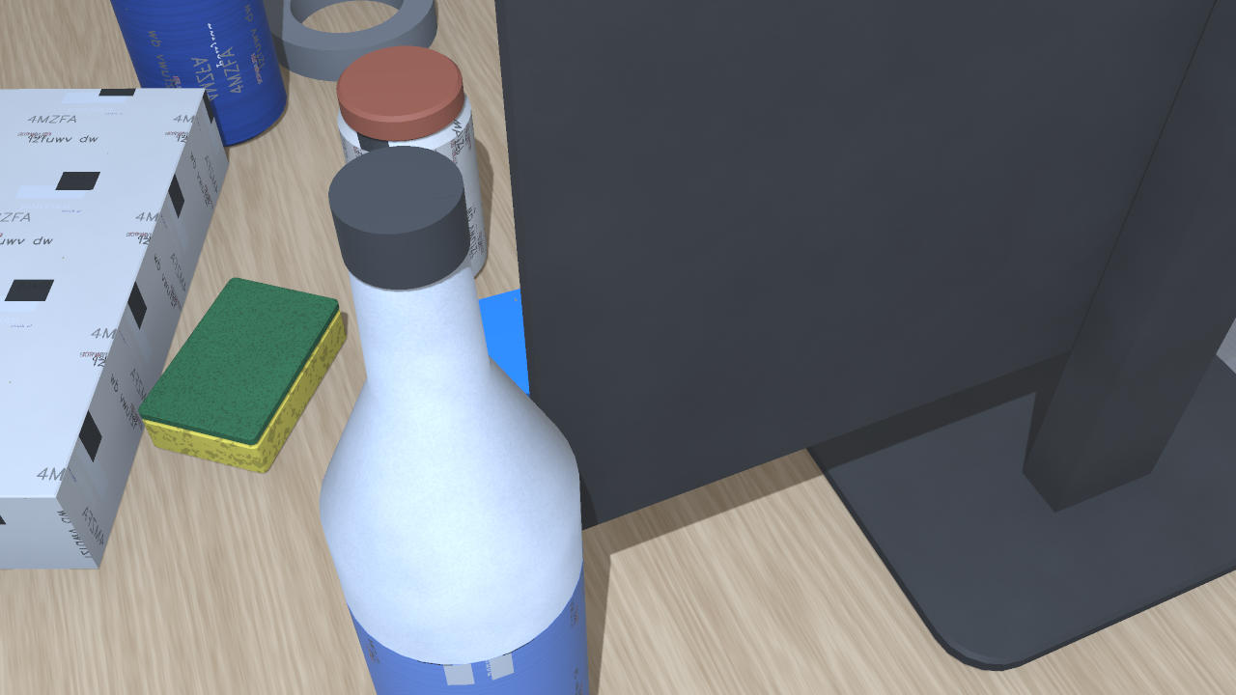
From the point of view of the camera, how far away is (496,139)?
2.496ft

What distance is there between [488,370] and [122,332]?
0.33 m

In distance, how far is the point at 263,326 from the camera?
61.6 cm

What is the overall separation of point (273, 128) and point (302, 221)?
9.2 centimetres

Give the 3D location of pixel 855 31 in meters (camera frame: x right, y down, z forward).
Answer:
(0.065, -0.087, 0.335)

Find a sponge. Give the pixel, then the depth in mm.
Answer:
(244, 375), 595 mm

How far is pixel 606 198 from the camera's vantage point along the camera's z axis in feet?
1.12

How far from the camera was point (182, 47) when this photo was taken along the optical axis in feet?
2.28

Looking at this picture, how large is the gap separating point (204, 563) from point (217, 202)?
0.825 feet

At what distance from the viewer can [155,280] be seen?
0.63 metres

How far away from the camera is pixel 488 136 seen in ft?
2.50

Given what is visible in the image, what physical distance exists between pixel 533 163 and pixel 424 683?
0.16 metres

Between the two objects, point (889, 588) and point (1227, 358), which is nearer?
point (889, 588)

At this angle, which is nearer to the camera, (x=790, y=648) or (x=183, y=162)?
(x=790, y=648)

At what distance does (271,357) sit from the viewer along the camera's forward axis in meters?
0.60

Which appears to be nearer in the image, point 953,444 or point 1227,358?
point 953,444

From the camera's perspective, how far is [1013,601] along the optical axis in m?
0.53

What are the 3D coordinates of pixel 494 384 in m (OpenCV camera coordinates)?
(-0.032, 0.010, 0.322)
